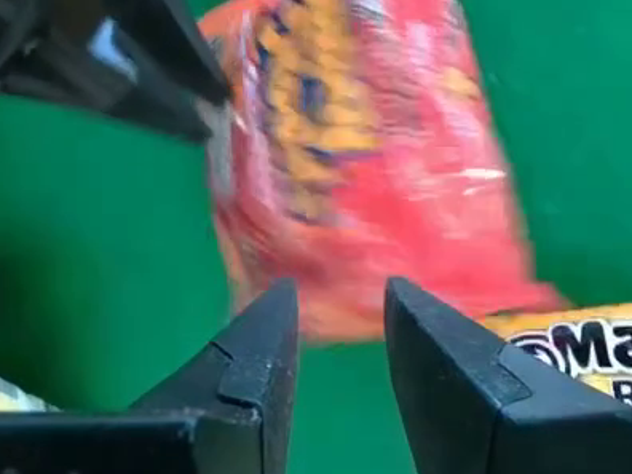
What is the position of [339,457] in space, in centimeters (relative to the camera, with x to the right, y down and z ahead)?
(0.9, 8.9, 21.4)

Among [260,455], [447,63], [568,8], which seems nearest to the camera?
[260,455]

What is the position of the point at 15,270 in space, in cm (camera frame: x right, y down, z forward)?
(-16.5, 1.8, 28.2)

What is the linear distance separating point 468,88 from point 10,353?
0.27 metres

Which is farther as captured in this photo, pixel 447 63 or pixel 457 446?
pixel 447 63

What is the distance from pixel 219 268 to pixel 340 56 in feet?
0.37

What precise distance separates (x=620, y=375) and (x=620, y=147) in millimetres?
80

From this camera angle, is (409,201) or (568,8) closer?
(409,201)

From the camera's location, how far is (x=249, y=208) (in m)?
0.19

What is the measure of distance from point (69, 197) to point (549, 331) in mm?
235

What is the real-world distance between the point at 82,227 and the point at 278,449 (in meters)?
0.22

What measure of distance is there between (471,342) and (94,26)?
0.473 ft

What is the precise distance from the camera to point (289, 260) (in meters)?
0.19

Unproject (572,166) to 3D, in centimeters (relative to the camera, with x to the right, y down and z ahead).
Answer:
(9.2, -2.5, 18.8)

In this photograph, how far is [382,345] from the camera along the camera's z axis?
0.21m

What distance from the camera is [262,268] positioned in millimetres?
195

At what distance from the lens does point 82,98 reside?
175 millimetres

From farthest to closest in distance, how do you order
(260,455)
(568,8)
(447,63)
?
(568,8) → (447,63) → (260,455)

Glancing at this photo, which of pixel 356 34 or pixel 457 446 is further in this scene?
pixel 356 34

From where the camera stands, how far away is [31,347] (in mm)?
276

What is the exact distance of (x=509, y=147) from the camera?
196 mm

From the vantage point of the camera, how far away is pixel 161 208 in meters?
0.25

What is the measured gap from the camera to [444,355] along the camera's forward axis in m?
0.07
